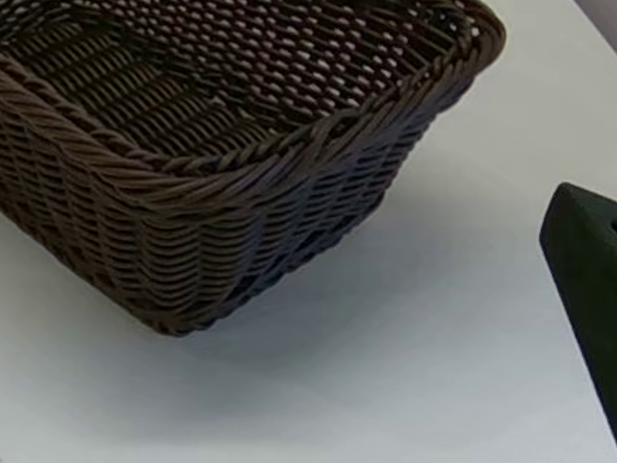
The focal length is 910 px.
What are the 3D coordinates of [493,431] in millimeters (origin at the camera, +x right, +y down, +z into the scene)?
(65, 74, 356)

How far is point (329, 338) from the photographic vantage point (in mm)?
382

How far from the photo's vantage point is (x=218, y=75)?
1.705ft

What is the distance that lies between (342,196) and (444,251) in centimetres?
7.2

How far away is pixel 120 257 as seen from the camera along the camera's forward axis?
13.76 inches

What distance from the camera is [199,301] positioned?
0.355 metres

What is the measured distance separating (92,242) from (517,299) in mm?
183

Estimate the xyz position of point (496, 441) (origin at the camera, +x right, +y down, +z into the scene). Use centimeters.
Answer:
(6.6, 7.7, 35.1)

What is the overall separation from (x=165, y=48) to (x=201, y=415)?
0.269 metres

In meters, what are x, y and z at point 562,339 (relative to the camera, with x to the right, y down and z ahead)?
(0.100, 0.044, 0.399)

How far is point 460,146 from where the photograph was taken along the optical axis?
20.01 inches

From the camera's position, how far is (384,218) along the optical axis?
0.450 m

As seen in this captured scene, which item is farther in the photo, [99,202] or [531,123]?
[531,123]

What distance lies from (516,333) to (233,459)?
0.447 feet

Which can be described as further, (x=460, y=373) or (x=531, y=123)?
(x=531, y=123)

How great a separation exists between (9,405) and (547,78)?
0.380m

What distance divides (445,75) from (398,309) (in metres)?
0.098

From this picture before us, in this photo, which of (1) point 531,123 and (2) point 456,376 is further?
(1) point 531,123

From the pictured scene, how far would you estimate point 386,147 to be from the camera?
38.5 centimetres

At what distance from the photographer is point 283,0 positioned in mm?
479

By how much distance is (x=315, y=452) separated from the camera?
1.102 ft
